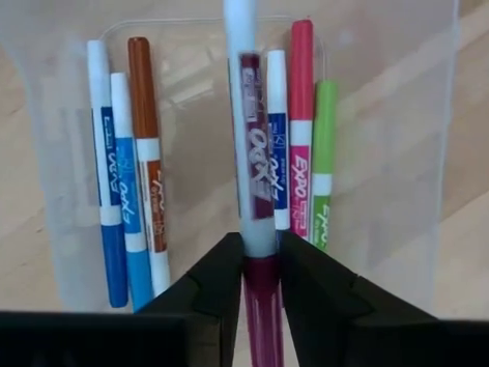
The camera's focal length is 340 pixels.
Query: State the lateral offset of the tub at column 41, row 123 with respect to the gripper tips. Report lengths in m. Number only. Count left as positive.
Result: +0.102
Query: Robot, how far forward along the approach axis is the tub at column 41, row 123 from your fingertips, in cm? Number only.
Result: 7.5
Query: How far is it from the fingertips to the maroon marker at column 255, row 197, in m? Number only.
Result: 0.025
